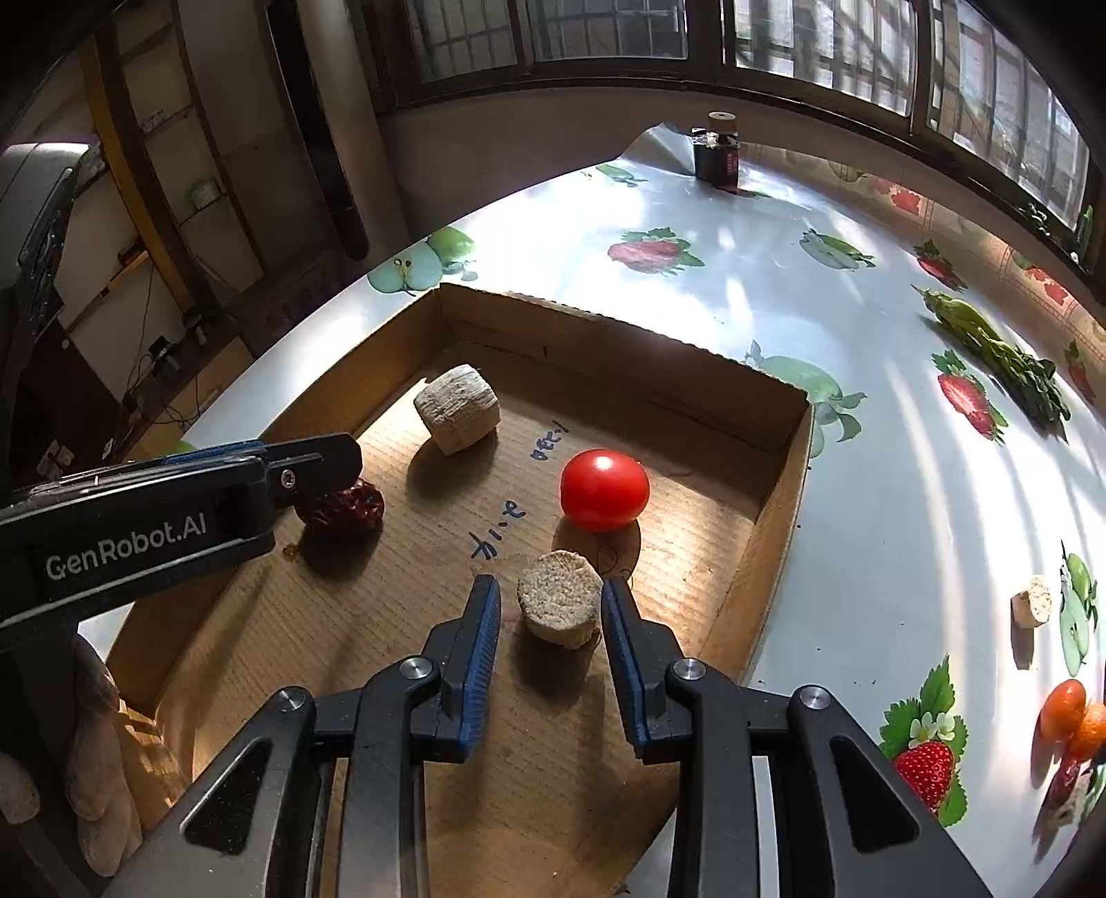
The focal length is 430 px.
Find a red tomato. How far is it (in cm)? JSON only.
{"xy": [605, 488], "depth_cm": 14.2}
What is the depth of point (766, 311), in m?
0.235
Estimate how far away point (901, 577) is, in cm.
13.1
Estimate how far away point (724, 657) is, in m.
0.109
